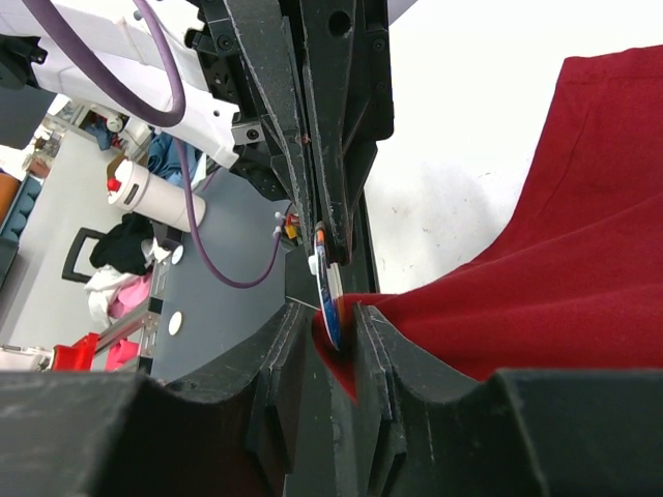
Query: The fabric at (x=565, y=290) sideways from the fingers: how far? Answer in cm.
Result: right 15.4 cm
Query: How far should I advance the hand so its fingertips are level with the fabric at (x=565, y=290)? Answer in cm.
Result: 6.4 cm
